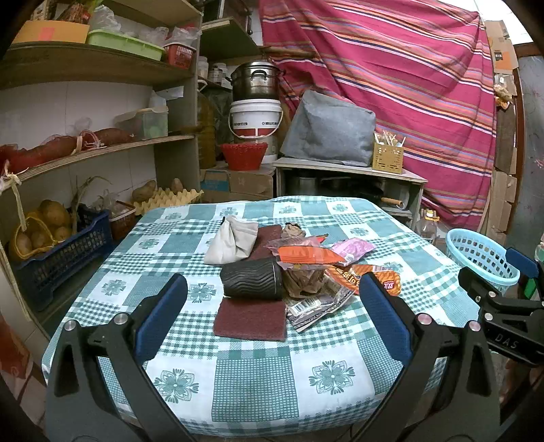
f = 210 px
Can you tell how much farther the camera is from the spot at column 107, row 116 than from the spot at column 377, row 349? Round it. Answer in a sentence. Depth-wise, the spot at column 107, row 116 exceeds the spot at column 377, row 349 by 37 cm.
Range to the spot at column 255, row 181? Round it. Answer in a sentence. From the look of it, the spot at column 255, row 181 is 89 cm from the camera.
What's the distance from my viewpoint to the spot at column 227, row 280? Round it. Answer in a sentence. The depth of the spot at column 227, row 280 is 23 cm.
